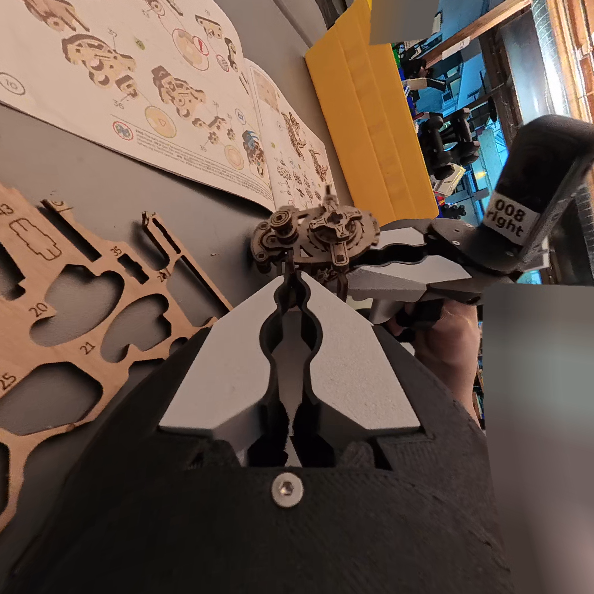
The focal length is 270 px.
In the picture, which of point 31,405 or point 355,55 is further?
point 355,55

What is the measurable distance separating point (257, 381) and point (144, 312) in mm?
58

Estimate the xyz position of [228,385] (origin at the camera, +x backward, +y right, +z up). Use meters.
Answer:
(-0.074, -0.019, -0.024)

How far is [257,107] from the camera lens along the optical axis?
22.2cm

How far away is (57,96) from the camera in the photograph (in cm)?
9.7

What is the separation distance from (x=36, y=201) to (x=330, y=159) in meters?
0.344

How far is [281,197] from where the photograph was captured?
0.215m

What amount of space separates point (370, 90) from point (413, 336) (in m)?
0.312

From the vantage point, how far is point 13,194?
0.076 metres

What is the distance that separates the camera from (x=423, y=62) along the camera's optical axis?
4.298m

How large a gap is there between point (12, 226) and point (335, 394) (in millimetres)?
100

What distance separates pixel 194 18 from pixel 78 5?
7.9 cm

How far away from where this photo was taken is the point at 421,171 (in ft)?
1.146

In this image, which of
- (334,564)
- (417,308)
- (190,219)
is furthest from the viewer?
(417,308)

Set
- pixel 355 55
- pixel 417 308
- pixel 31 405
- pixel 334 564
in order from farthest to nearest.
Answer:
pixel 355 55, pixel 417 308, pixel 31 405, pixel 334 564

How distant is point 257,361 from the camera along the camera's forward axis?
0.269ft

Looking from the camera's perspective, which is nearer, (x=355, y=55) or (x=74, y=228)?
(x=74, y=228)

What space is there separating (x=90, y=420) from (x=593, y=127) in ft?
0.918

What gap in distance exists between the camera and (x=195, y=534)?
44 mm

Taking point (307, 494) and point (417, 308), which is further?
point (417, 308)

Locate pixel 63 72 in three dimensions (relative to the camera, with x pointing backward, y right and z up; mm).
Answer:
(-101, -86, 82)

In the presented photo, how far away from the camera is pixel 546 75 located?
13.778 ft

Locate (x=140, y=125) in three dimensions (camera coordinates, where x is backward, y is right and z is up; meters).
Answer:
(-0.122, -0.070, 0.076)
